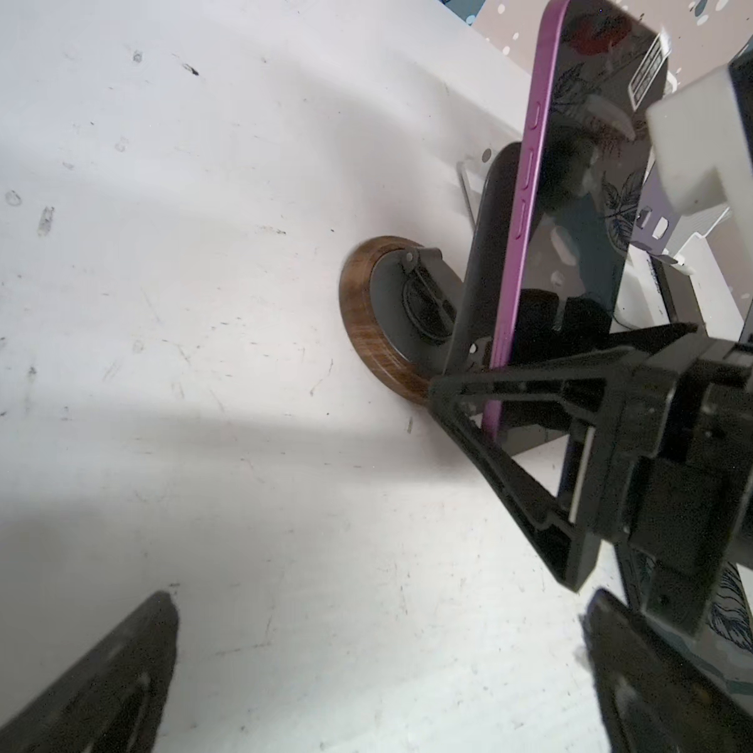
(1) In the gripper's own frame, what is the left/right and up/down move toward the phone located at (600, 56)? Roughly is fine. Answer in a sentence.
Solution: Along its own axes, the gripper should go toward the phone located at (600, 56) by 8cm to the right and 11cm up.
(2) The phone located at (600, 56): how far in front of the fingers, along the direction the hand points? Roughly is fine. Answer in a sentence.
Solution: The along-axis distance from the fingertips to the phone located at (600, 56) works out to 12cm.
